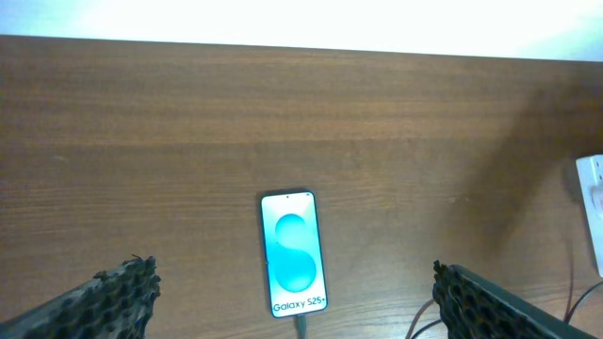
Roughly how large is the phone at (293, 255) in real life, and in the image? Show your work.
True size ~ 15.8 cm
Edges: (287, 193), (300, 314)
Size in pixels = sqrt((300 - 287)**2 + (314 - 193)**2) = 122 px
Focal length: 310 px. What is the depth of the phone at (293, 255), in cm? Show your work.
Depth = focal length * true size / size in pixels = 310 * 15.8 / 122 = 40.1 cm
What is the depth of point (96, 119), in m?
0.395
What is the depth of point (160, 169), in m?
0.400
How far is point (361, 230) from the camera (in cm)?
44.1
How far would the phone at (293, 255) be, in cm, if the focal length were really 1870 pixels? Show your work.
Depth = focal length * true size / size in pixels = 1870 * 15.8 / 122 = 242.2 cm
